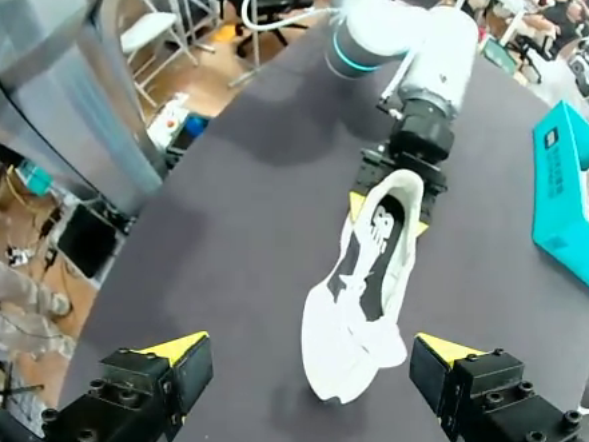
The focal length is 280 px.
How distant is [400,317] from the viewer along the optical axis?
359 millimetres

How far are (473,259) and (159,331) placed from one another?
1.624ft

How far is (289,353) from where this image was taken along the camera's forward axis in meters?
0.34

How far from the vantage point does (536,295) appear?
0.37m

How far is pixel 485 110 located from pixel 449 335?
53.0 cm

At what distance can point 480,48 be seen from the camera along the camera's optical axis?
58.05 inches

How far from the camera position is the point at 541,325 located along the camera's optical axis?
344 mm

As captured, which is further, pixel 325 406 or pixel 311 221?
pixel 311 221

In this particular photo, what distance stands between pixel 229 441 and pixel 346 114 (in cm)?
56.4

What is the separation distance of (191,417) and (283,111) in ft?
1.69

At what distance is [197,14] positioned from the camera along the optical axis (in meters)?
1.61

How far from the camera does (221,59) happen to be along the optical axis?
1.64 metres

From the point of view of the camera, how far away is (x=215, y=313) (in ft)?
1.17

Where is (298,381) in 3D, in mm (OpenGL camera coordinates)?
(3, -208, -325)

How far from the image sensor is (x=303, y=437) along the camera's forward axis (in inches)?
11.60

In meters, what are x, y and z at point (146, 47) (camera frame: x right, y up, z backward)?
(-1.066, 1.238, -1.515)

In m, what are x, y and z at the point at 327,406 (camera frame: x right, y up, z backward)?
(0.041, -0.245, -0.312)

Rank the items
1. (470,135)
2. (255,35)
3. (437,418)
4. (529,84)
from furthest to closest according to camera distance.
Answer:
(529,84), (255,35), (470,135), (437,418)

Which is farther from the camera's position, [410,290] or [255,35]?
[255,35]

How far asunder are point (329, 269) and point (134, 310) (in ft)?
0.96

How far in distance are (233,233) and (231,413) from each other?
0.835 ft

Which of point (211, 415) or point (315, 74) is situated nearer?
point (211, 415)

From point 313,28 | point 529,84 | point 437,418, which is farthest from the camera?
point 529,84
